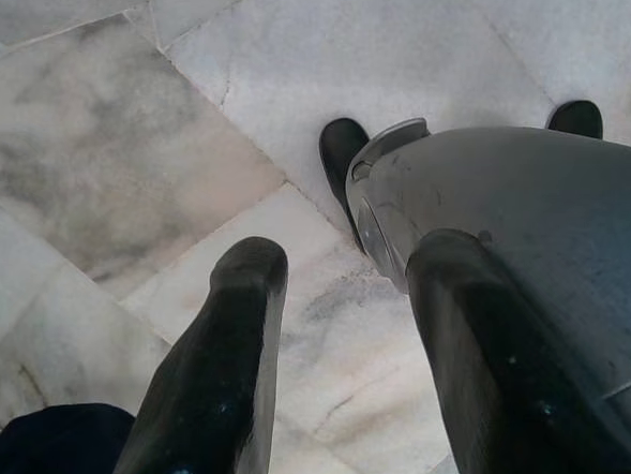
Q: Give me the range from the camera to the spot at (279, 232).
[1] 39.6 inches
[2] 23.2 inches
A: [2] 23.2 inches
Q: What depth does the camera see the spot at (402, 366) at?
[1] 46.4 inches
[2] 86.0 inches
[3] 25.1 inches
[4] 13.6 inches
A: [3] 25.1 inches
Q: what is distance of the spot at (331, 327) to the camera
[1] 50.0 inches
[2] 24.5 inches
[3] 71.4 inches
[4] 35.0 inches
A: [2] 24.5 inches
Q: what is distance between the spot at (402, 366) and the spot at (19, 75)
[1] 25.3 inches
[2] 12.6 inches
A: [1] 25.3 inches
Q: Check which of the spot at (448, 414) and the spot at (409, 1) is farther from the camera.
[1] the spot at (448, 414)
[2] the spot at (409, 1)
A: [2] the spot at (409, 1)
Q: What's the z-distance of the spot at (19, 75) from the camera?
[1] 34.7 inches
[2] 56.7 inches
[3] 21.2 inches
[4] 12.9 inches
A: [3] 21.2 inches
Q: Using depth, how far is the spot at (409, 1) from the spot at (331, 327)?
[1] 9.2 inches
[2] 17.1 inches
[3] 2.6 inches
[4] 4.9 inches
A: [2] 17.1 inches
